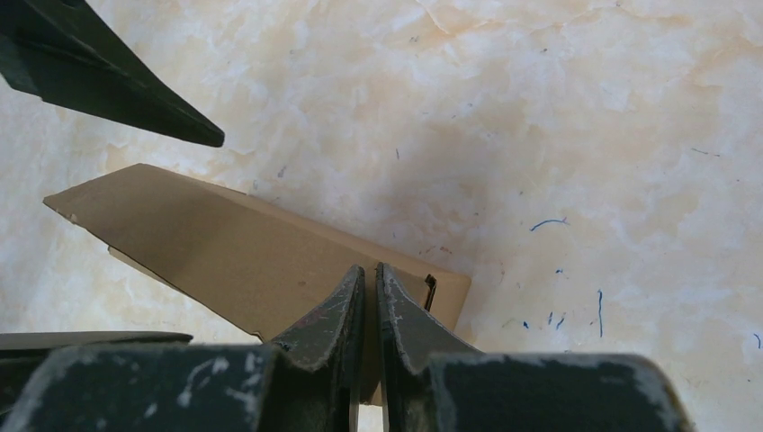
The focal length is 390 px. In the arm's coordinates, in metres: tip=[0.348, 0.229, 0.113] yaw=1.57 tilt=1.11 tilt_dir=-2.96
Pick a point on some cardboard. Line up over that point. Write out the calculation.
Cardboard: pixel (247, 256)
Spot straight below the gripper: (429, 283)
Gap right in the image ≈ -0.053 m
Gap up in the image ≈ 0.007 m
Image right, in the arm's axes = (cos(yaw), sin(yaw)) = (cos(1.57), sin(1.57)) = (0.001, 1.000)
Image up, in the arm's axes = (-sin(yaw), cos(yaw)) = (-1.000, 0.001)
Move = gap right × image right + gap up × image up = -0.053 × (0.001, 1.000) + 0.007 × (-1.000, 0.001) = (-0.007, -0.053) m
New position = tip + move = (0.348, 0.229) + (-0.007, -0.053) = (0.341, 0.176) m
Distance to move = √((-0.007)² + (-0.053)²) = 0.053 m
Lined up to begin with (within 0.02 m)? 0.053 ≥ 0.02, so no
